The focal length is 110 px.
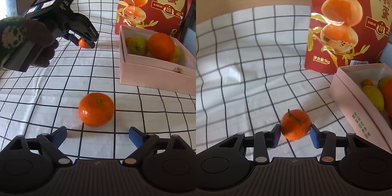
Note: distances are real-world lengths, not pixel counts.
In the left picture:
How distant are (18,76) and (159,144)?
12.77 inches

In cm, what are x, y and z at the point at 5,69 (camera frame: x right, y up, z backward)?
(-30.7, 10.0, -27.1)

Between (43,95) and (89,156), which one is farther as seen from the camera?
(43,95)

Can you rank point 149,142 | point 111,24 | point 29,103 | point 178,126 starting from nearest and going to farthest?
point 149,142, point 178,126, point 29,103, point 111,24

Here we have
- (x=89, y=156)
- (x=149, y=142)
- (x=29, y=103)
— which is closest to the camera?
(x=149, y=142)

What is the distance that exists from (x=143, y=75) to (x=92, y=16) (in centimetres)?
36.8

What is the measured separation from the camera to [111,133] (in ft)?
0.52

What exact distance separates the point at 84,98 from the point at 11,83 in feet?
0.73

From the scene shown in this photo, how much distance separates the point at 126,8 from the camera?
29.2 cm

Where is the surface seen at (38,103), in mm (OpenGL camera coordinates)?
(-112, -10, -190)

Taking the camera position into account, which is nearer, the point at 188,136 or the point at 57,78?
the point at 188,136

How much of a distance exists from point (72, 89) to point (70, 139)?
0.319ft

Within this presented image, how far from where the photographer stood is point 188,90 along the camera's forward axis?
0.649 ft

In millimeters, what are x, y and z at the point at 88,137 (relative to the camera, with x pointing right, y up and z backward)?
(-13, -57, -154)

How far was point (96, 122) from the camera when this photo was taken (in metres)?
0.14

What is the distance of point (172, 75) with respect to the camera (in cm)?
17.8

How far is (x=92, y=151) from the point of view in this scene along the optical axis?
14.2 centimetres

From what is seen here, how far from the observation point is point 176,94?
0.21 meters

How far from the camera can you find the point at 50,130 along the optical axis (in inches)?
6.24

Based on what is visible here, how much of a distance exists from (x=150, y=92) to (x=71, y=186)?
8.37 inches

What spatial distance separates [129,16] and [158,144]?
1.308 feet

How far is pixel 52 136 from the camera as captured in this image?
0.315 feet
